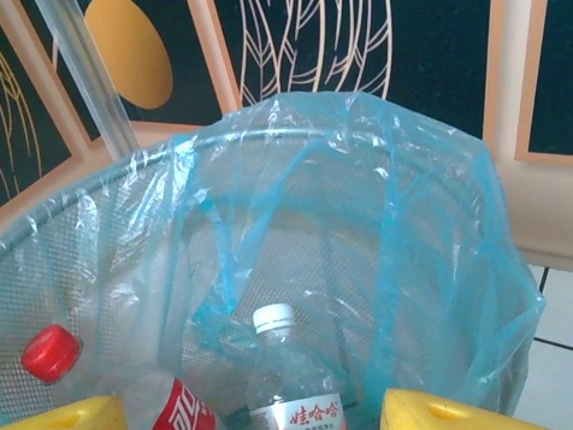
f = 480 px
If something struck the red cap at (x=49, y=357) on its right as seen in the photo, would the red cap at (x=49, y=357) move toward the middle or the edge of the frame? the edge
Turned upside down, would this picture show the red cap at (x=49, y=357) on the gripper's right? yes
